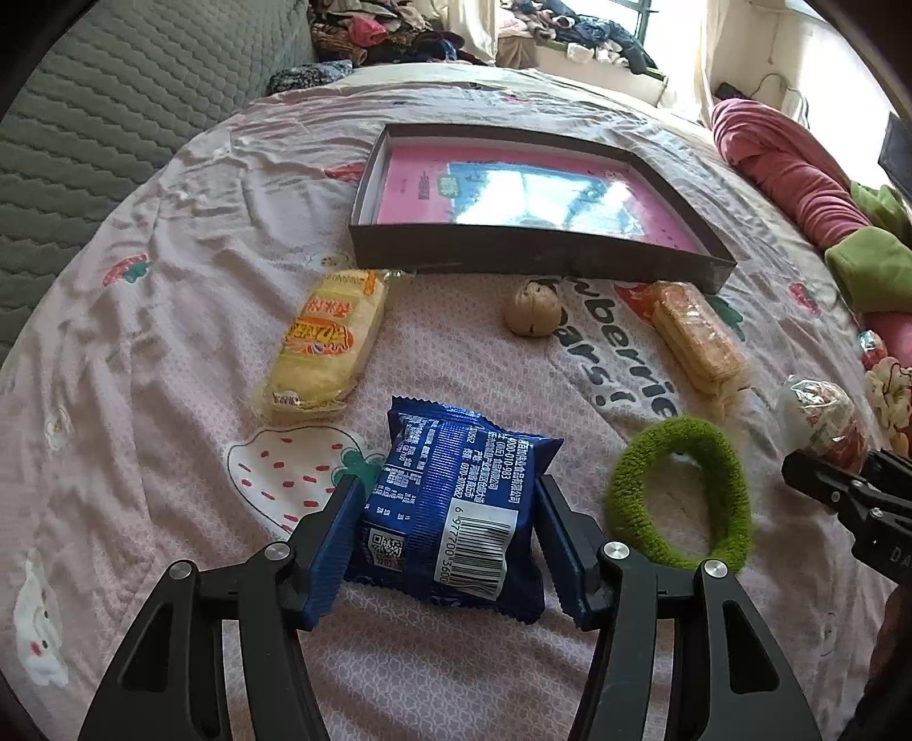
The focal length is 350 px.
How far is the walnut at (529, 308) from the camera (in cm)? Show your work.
Real size ≈ 3.1 cm
Edge pixels: (514, 293), (553, 332)
Apparent size = √((553 − 514)² + (332 − 293)²) = 55 px
Depth = focal length × real size / apparent size = 350 × 3.1 / 55 = 19.7 cm
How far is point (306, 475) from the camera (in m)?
0.135
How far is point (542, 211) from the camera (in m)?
0.259
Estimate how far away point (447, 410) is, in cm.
14.1
